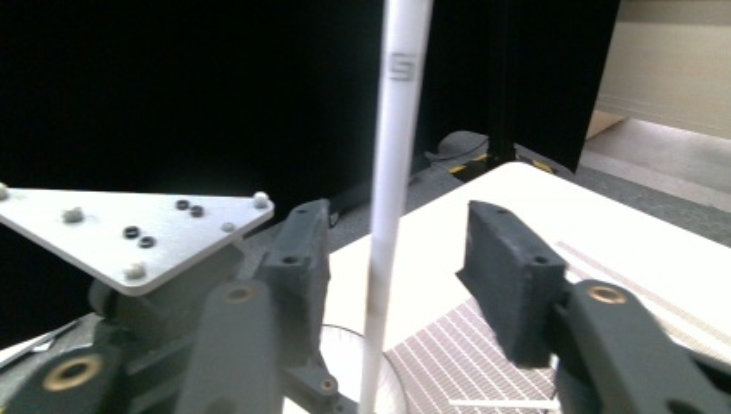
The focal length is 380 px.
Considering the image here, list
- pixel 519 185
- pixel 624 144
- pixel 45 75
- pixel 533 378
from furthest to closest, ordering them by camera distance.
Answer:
pixel 624 144, pixel 45 75, pixel 519 185, pixel 533 378

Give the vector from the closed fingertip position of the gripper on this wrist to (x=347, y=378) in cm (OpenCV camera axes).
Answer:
(-2.4, 14.5, 21.5)

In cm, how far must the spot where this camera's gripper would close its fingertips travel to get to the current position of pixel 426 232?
38.9

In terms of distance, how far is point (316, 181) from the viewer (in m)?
1.518

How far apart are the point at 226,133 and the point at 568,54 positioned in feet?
3.743

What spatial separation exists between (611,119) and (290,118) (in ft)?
5.246

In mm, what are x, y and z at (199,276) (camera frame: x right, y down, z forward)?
(-70, 30, 158)

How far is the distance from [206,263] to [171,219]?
0.024m

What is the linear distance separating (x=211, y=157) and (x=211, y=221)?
1197 mm

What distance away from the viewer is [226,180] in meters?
1.316

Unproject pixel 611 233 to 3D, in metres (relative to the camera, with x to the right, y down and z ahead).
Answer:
(0.285, 0.032, 0.430)

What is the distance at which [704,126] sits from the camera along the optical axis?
4.161 ft

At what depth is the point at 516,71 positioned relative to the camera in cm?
140.8

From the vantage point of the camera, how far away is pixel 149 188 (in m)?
1.189

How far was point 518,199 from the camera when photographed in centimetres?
51.3

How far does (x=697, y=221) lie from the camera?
128.0 cm

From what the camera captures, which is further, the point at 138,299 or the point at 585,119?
the point at 585,119

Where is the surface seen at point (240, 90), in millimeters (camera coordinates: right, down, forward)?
(-395, -367, 1189)

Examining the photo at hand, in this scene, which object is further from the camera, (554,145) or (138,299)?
(554,145)

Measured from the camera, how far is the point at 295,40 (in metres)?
1.205

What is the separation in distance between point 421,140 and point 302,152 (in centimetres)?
56.6

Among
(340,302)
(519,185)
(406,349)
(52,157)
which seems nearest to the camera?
(406,349)

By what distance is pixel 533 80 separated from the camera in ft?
4.458

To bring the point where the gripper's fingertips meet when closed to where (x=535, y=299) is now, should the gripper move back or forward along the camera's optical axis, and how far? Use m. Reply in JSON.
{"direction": "back", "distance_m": 0.040}

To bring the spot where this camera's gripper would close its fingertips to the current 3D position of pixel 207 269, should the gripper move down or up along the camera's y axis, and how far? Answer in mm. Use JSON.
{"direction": "down", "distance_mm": 21}

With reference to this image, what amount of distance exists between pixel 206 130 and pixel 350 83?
532 mm

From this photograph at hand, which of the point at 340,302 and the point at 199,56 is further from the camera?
the point at 199,56
